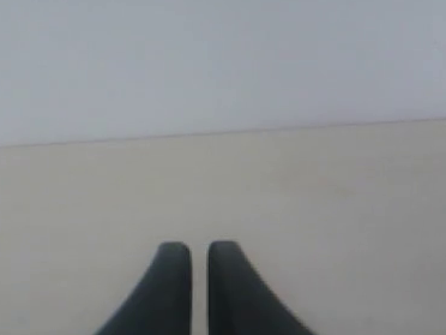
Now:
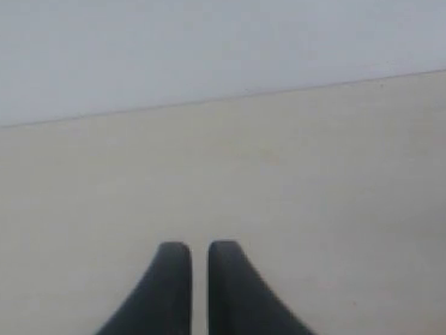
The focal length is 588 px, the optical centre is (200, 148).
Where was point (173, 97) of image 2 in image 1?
[237, 122]
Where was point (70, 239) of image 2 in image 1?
[131, 255]
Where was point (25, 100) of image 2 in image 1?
[94, 116]
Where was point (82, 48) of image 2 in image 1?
[152, 70]
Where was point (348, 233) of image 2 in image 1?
[413, 270]
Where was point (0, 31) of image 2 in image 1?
[76, 50]
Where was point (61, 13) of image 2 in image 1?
[135, 36]
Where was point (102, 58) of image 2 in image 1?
[171, 80]
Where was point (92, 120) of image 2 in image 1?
[157, 140]
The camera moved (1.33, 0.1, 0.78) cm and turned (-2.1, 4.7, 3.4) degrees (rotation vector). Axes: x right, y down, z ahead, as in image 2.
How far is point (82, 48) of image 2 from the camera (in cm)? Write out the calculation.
Match in image 1: (152, 70)
Lens distortion: small
Without the rotation = (152, 70) rotated by (2.1, -4.7, -3.4) degrees = (97, 51)
Disparity in x = 97 - 82 = 15 px
Pixels from centre = 97 - 200 = -103 px
Depth = (focal length * move right - pixels from centre * move ahead) / disparity = (588 * 1.33 - (-103) * 0.78) / 15 = (782.04 - (-80.34)) / 15 = 862.38 / 15 = 57.5 cm
